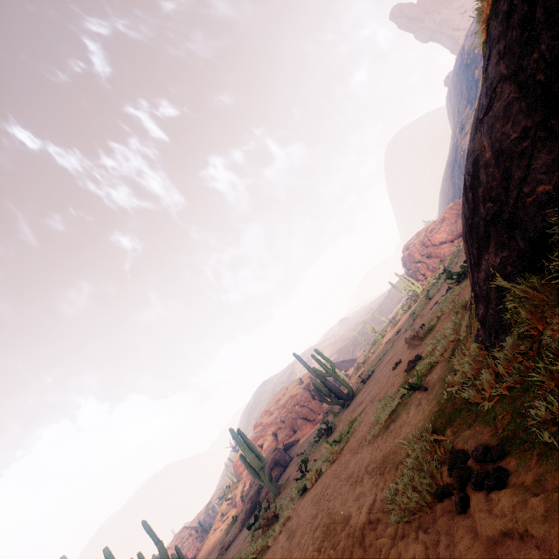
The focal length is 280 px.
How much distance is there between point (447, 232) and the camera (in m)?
30.6

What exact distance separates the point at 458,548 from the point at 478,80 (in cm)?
7053

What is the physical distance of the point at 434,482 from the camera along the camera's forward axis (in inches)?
104

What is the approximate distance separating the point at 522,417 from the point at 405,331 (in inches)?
555

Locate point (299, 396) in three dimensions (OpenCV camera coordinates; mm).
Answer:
(1813, 10836, 25781)

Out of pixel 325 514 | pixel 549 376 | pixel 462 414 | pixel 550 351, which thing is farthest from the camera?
pixel 325 514

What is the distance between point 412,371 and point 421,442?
13.8ft

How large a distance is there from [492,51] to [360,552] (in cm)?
568

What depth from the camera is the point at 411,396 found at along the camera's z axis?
17.6 feet

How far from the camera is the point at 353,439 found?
24.0 ft

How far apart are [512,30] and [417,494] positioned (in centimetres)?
453

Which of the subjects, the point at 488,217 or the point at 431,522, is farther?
the point at 488,217

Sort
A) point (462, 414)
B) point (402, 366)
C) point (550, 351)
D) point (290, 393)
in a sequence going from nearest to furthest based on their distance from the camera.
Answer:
point (550, 351) < point (462, 414) < point (402, 366) < point (290, 393)

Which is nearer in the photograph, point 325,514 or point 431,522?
point 431,522

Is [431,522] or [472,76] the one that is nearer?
[431,522]

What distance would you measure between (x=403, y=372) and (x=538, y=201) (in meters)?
6.40

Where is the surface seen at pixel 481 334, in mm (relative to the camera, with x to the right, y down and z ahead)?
(2685, 736, 3711)

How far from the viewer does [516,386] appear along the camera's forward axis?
2.43m

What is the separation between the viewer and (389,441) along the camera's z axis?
15.2 ft

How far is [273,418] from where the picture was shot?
26562 millimetres

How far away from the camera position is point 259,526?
9.32m

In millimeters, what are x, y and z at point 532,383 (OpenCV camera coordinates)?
(2074, 856, 2293)

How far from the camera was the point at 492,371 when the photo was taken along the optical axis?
2990 mm
